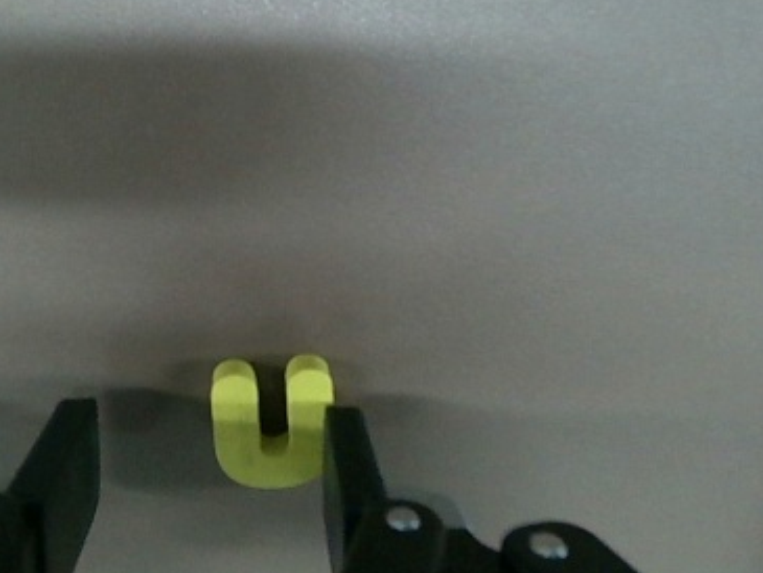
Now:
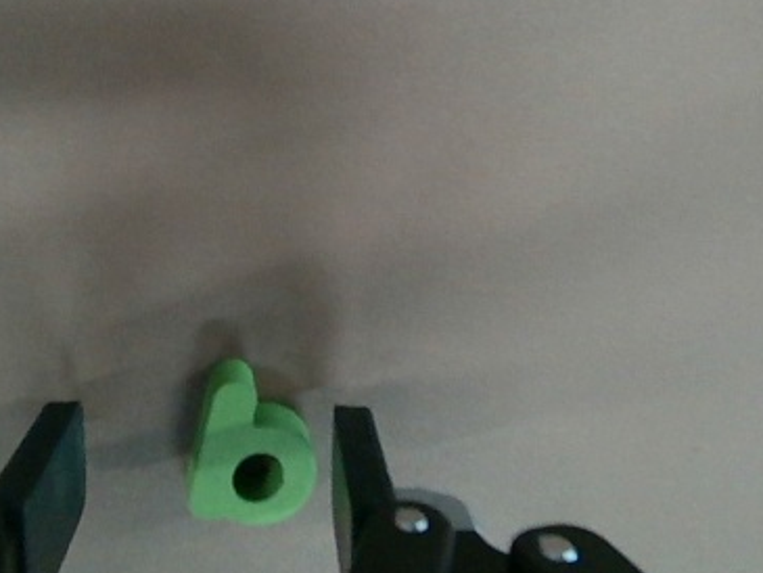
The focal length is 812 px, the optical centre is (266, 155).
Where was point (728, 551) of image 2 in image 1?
out of view
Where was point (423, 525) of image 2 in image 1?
on the gripper
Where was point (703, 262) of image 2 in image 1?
out of view
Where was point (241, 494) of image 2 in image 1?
out of view
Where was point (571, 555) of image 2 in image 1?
on the gripper
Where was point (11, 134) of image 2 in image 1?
out of view
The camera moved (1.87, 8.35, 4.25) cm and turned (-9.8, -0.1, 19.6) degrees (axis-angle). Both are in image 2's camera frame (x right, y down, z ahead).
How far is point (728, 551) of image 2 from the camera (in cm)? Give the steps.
In image 1: out of view, so can't triangulate
Estimated depth: about 19.1 cm
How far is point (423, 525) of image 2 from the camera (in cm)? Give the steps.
In image 1: it moves with the camera, so can't triangulate
Estimated depth: about 11.2 cm
